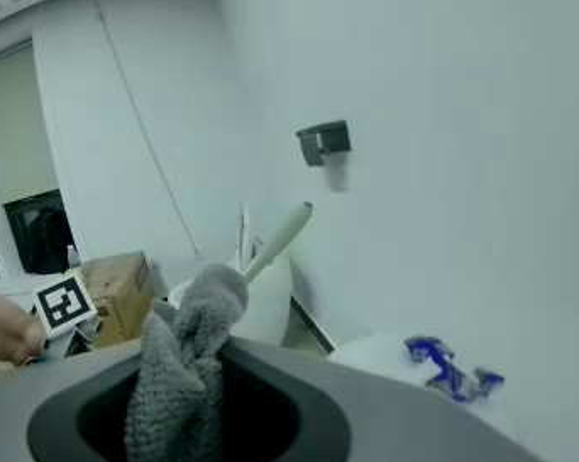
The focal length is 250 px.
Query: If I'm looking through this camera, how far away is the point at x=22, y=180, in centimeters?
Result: 133.8 centimeters.
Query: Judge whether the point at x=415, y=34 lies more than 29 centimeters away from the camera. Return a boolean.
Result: True
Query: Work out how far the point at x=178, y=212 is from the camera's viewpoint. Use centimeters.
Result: 177.2 centimeters.
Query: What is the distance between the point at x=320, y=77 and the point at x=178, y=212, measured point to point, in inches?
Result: 55.0 inches.
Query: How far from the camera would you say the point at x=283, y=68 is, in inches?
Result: 41.6 inches.
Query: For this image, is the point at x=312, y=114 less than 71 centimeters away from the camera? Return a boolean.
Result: False
